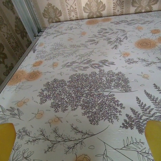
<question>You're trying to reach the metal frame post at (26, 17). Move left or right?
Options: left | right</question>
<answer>left</answer>
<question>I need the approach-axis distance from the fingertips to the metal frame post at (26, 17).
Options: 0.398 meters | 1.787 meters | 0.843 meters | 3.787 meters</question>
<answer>0.398 meters</answer>
